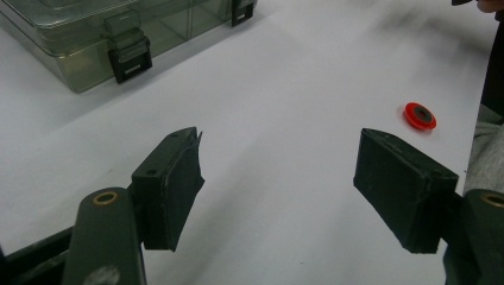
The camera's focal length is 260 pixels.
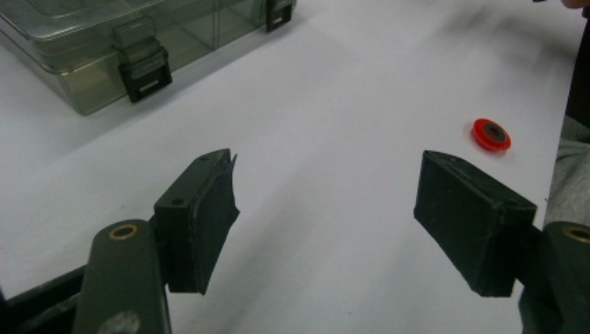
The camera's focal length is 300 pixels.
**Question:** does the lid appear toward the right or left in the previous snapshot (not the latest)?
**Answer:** Left

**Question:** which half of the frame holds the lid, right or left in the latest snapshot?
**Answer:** Left

